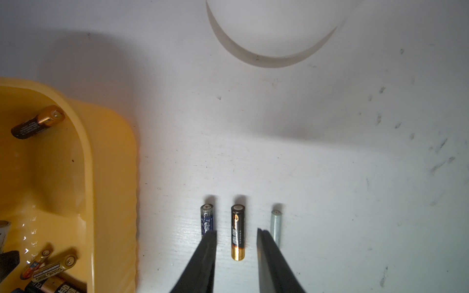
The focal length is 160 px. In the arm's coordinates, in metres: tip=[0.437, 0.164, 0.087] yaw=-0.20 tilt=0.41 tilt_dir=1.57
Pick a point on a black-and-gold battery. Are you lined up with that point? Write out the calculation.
Black-and-gold battery: at (238, 208)
Spot straight below the gripper: (241, 193)
Offset right in the picture ≈ -0.002 m
Offset up in the picture ≈ -0.011 m
Picture right, in the arm's axes = (cos(yaw), sin(yaw)) = (cos(-0.20), sin(-0.20)) = (0.980, -0.199)
Picture up, in the arm's axes = (-sin(yaw), cos(yaw)) = (0.199, 0.980)
Move = offset right × picture right + offset up × picture up = -0.002 × (0.980, -0.199) + (-0.011) × (0.199, 0.980) = (-0.004, -0.010) m
Goal = tip + move = (0.437, 0.164) + (-0.004, -0.010) = (0.433, 0.154) m
Length of the move = √((-0.004)² + (-0.010)²) = 0.011 m
Lined up (within 0.02 m)? 0.011 < 0.02, so yes
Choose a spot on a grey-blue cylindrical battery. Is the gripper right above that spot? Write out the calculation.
Grey-blue cylindrical battery: at (207, 208)
Spot straight below the gripper: (241, 193)
Offset right in the picture ≈ -0.032 m
Offset up in the picture ≈ -0.012 m
Picture right, in the arm's axes = (cos(yaw), sin(yaw)) = (cos(-0.20), sin(-0.20)) = (0.980, -0.199)
Picture up, in the arm's axes = (-sin(yaw), cos(yaw)) = (0.199, 0.980)
Move = offset right × picture right + offset up × picture up = -0.032 × (0.980, -0.199) + (-0.012) × (0.199, 0.980) = (-0.034, -0.005) m
Goal = tip + move = (0.437, 0.164) + (-0.034, -0.005) = (0.403, 0.159) m
Length of the move = √((-0.034)² + (-0.005)²) = 0.034 m
Lined up (within 0.02 m)? 0.034 ≥ 0.02, so no
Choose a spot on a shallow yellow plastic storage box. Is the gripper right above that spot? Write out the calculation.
Shallow yellow plastic storage box: at (69, 170)
Spot straight below the gripper: (241, 193)
Offset right in the picture ≈ -0.190 m
Offset up in the picture ≈ 0.020 m
Picture right, in the arm's axes = (cos(yaw), sin(yaw)) = (cos(-0.20), sin(-0.20)) = (0.980, -0.199)
Picture up, in the arm's axes = (-sin(yaw), cos(yaw)) = (0.199, 0.980)
Move = offset right × picture right + offset up × picture up = -0.190 × (0.980, -0.199) + 0.020 × (0.199, 0.980) = (-0.182, 0.057) m
Goal = tip + move = (0.437, 0.164) + (-0.182, 0.057) = (0.255, 0.221) m
Length of the move = √((-0.182)² + 0.057²) = 0.191 m
Lined up (within 0.02 m)? 0.191 ≥ 0.02, so no
